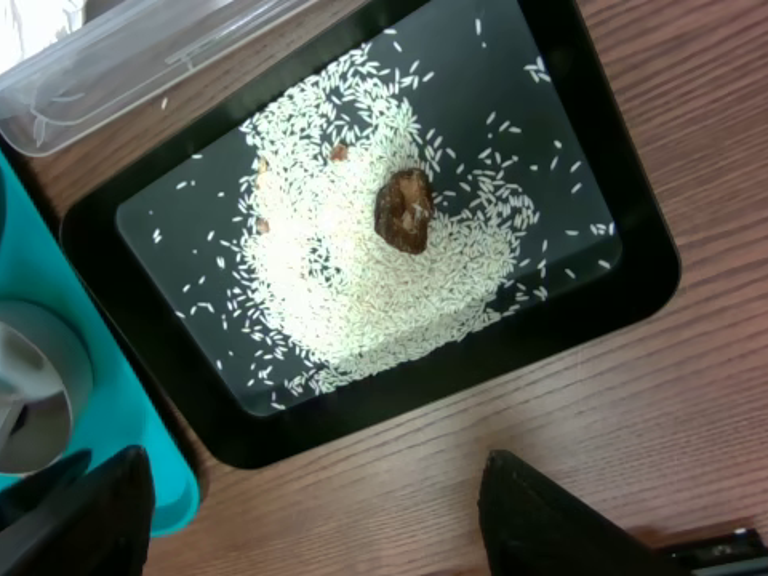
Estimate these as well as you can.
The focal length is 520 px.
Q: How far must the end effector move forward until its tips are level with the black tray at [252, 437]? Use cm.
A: 19.5 cm
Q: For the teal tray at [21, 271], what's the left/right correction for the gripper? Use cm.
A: 19.3 cm left
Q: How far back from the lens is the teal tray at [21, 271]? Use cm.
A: 33.9 cm
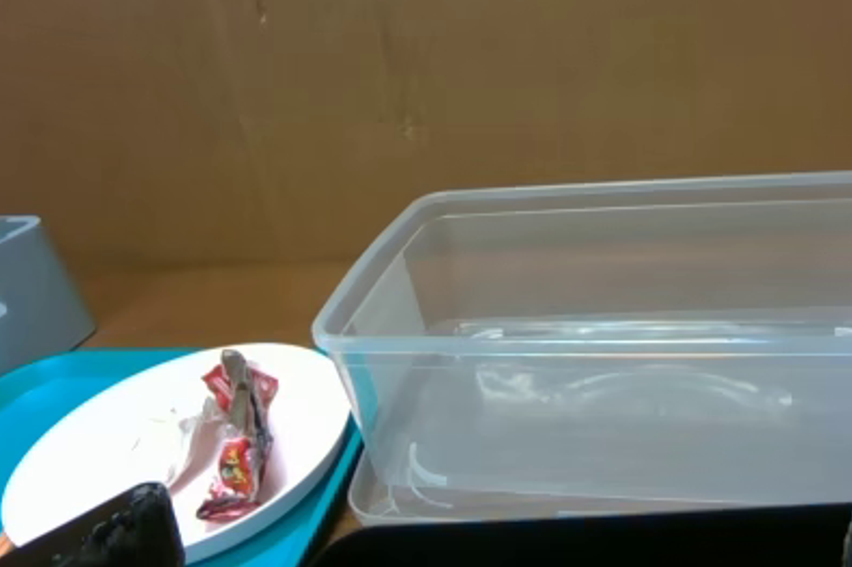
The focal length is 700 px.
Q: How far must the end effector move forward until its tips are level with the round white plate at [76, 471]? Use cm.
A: 23.8 cm
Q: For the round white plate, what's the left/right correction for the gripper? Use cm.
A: 24.9 cm left
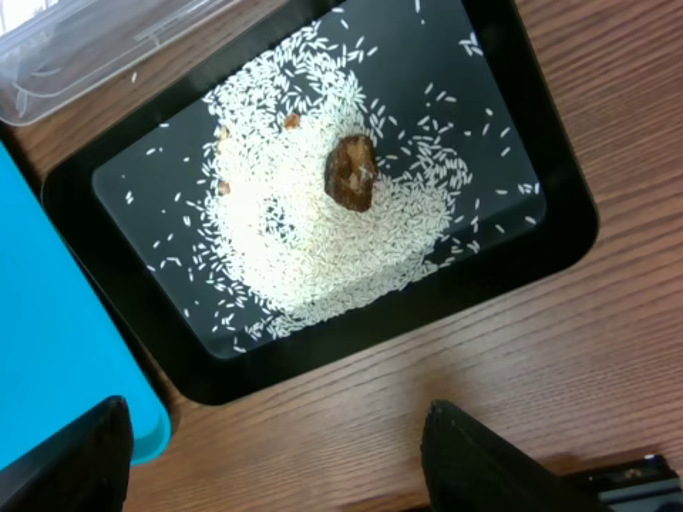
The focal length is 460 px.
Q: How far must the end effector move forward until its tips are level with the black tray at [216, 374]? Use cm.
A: 20.0 cm
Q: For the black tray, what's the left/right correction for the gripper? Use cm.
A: 4.4 cm left
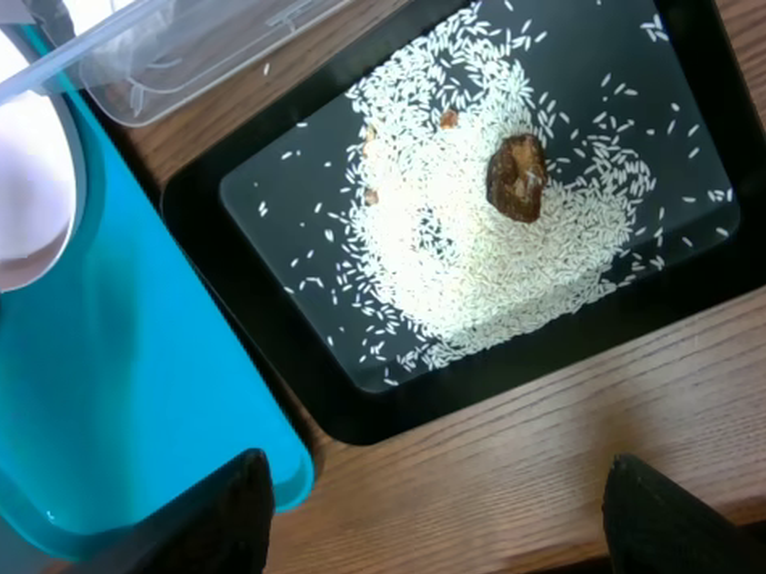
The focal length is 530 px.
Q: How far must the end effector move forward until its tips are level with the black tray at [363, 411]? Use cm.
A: 20.3 cm
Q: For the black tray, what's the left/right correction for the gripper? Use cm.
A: 4.8 cm left
